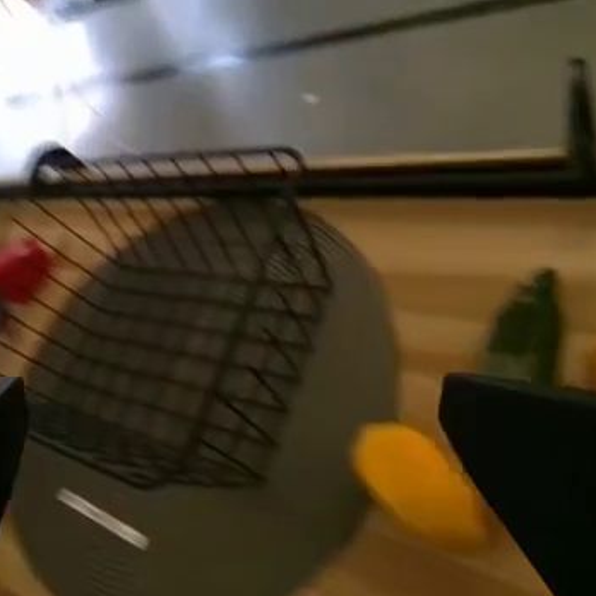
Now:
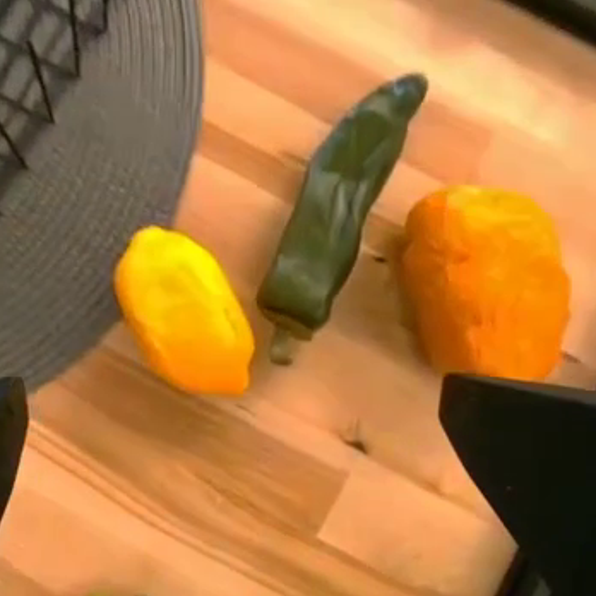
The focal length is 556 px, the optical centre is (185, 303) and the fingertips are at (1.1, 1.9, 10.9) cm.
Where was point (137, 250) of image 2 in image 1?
[364, 441]
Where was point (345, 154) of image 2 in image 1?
[503, 338]
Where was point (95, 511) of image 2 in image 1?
out of view
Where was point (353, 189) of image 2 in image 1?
[523, 360]
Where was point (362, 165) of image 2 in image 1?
[525, 341]
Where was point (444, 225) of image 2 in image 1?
out of view
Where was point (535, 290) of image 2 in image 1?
out of view
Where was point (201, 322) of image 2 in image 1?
[420, 480]
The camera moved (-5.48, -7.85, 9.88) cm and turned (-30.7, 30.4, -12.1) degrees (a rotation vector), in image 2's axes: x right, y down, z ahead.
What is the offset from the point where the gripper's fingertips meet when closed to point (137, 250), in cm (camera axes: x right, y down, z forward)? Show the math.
Same point in image 1: (364, 441)
Lens distortion: small
With the camera's turn undone = (364, 441) rotated by (30.7, -30.4, 12.1) degrees = (56, 132)
Shift in y = 132 − 250 = -118 px
Pixels from centre = 132 − 303 = -171 px
Depth = (focal length × move down − pixels from centre × move ahead) ÷ shift = (556 × (-7.85) − (-171) × 9.88) ÷ (-118) = (-4364.6 − (-1689.48)) ÷ (-118) = -2675.12 ÷ (-118) = 22.7 cm
Right of the camera = (x − centre x) × depth ÷ focal length = (137 − 185) × 22.7 ÷ 556 = -2.0 cm
Down from the camera = (y − centre y) × depth ÷ focal length = (250 − 303) × 22.7 ÷ 556 = -2.2 cm
From the fingertips = (right, down, depth) − fingertips = (-2.0, -2.2, 22.7) − (1.1, 1.9, 10.9) = (-3.1, -4.1, 11.8) cm
Would closing now pinch that exact spot? no
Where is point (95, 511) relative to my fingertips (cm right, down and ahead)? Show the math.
Same point in image 1: out of view, so can't triangulate
Estimated depth ≈ 26.2 cm
Right of the camera = (x − centre x) × depth ÷ focal length = (95 − 185) × 26.2 ÷ 556 = -4.2 cm
Down from the camera = (y − centre y) × depth ÷ focal length = (511 − 303) × 26.2 ÷ 556 = 9.8 cm
From the fingertips = (right, down, depth) − fingertips = (-4.2, 9.8, 26.2) − (1.1, 1.9, 10.9) = (-5.3, 7.9, 15.3) cm
Would closing now pinch that exact spot? no
